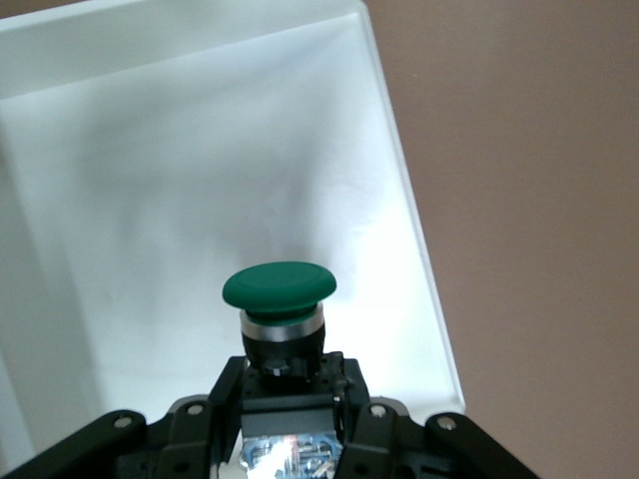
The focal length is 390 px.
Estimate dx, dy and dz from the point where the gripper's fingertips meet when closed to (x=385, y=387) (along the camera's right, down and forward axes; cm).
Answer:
(5.1, 3.3, 7.9)

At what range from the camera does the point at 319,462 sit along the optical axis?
12.6 centimetres

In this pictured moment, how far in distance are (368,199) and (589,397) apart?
24.6 cm

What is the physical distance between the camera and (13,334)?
9.25 inches

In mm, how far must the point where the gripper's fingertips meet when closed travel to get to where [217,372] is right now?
96

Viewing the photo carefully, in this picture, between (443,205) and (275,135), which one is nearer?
(275,135)

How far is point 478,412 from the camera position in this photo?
0.29 meters

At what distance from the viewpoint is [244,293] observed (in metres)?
0.13

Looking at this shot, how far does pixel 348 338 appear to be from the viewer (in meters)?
0.24

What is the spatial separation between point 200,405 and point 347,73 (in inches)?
7.95

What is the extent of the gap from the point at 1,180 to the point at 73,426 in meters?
0.16

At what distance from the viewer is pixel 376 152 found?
24.0 centimetres

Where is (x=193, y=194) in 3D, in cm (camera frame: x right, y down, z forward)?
(-7.9, -2.9, 23.6)

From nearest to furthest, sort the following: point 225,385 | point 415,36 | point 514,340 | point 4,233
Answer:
point 225,385, point 4,233, point 415,36, point 514,340

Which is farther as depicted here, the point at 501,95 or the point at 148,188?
the point at 501,95

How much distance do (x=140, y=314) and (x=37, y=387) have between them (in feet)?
0.26

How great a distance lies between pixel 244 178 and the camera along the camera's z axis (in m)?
0.24

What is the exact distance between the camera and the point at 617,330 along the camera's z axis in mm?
303

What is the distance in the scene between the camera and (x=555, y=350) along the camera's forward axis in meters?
0.30

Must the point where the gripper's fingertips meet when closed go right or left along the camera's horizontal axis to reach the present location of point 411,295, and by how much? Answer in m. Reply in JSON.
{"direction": "right", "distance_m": 0.067}

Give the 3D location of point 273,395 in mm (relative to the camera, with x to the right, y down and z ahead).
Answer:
(-16, 49, 123)

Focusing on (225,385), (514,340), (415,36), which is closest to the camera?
(225,385)

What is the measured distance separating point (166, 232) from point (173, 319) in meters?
0.05

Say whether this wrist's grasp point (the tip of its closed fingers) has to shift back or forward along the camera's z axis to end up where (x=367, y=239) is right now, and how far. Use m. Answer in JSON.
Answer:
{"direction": "forward", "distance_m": 0.077}

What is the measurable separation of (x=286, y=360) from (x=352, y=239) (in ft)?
0.41

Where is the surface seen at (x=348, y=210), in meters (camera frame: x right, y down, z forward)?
(0.017, -0.019, 0.240)

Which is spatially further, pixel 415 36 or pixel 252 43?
pixel 415 36
